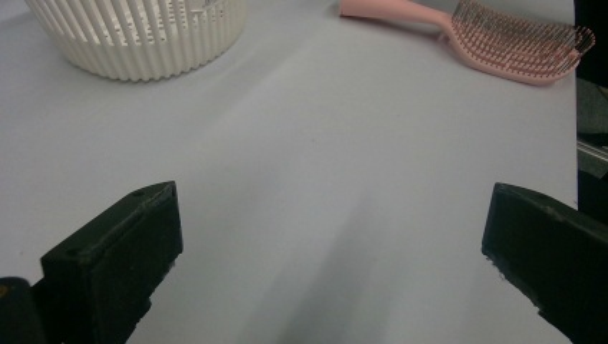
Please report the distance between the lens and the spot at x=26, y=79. 0.213 metres.
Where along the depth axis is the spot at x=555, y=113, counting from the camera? 0.254 metres.
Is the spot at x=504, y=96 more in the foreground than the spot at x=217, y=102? No.
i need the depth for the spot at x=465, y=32 0.289 metres.
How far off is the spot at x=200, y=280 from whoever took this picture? 0.147 metres.
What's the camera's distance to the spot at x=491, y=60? 0.273 metres.
